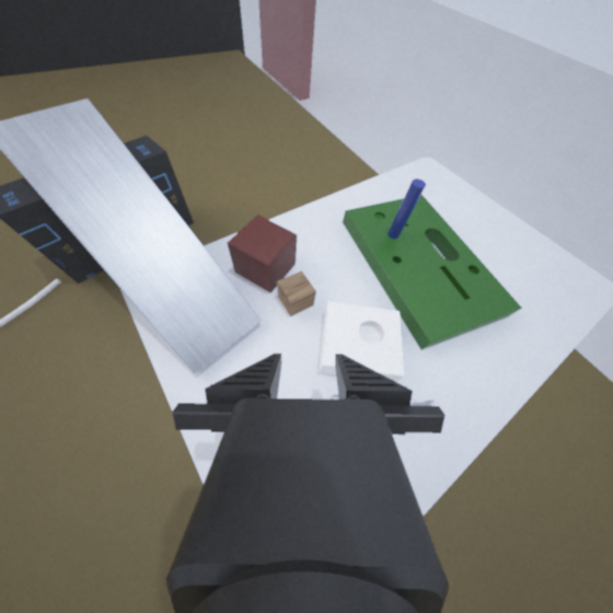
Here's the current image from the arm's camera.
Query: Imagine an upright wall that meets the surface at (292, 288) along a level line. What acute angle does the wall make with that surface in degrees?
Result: approx. 90 degrees
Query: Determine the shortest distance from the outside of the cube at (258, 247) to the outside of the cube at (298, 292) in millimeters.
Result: approx. 7 mm
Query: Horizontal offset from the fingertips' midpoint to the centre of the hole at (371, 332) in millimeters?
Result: approx. 65 mm
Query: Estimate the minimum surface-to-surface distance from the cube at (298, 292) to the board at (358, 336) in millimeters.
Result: approx. 12 mm
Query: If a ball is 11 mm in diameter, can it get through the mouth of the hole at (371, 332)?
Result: yes
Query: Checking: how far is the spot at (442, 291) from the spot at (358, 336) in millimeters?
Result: approx. 95 mm
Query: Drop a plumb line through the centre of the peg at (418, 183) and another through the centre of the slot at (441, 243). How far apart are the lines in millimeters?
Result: approx. 49 mm
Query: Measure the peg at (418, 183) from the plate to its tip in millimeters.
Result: approx. 58 mm
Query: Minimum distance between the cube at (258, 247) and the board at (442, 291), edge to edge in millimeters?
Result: approx. 71 mm
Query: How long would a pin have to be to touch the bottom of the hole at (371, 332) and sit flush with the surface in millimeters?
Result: approx. 9 mm
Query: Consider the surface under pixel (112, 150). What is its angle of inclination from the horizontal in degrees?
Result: approx. 29 degrees
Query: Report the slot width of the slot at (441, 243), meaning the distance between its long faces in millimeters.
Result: approx. 20 mm
